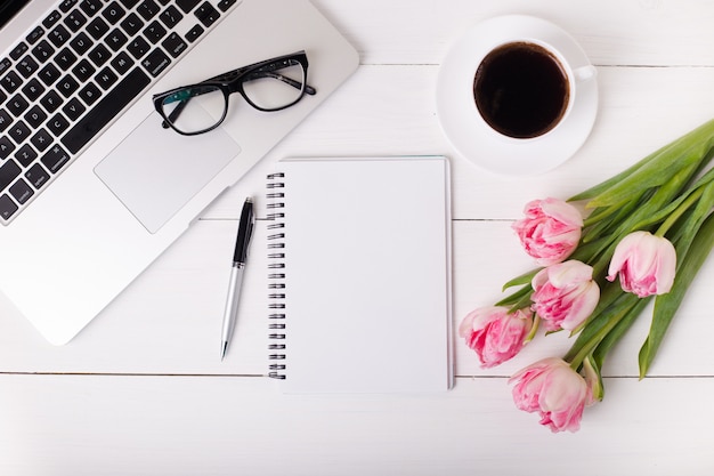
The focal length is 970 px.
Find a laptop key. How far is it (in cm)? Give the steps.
Position in the image: (105, 110)
Endpoints: (67, 147), (145, 73)
Apparent span = sqrt((145 - 67)^2 + (147 - 73)^2) = 108 px
Real span ≈ 9.1 cm
Depth = focal length * real span / apparent span = 970 * 9.1 / 108 = 81.7 cm
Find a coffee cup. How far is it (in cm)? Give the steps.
Position in the image: (526, 89)
Endpoints: (476, 109), (589, 64)
Apparent span = sqrt((589 - 476)^2 + (109 - 64)^2) = 122 px
Real span ≈ 10.1 cm
Depth = focal length * real span / apparent span = 970 * 10.1 / 122 = 80.3 cm
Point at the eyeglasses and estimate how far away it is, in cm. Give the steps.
Position in the image: (242, 80)
Endpoints: (161, 115), (307, 72)
Apparent span = sqrt((307 - 161)^2 + (115 - 72)^2) = 152 px
Real span ≈ 13.0 cm
Depth = focal length * real span / apparent span = 970 * 13.0 / 152 = 83.0 cm
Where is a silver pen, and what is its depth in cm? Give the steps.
Position in the image: (236, 274)
Endpoints: (221, 360), (250, 198)
Apparent span = sqrt((250 - 221)^2 + (360 - 198)^2) = 165 px
Real span ≈ 14.4 cm
Depth = focal length * real span / apparent span = 970 * 14.4 / 165 = 84.7 cm
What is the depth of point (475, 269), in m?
0.857
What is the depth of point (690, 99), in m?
0.854
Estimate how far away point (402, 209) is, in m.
0.846
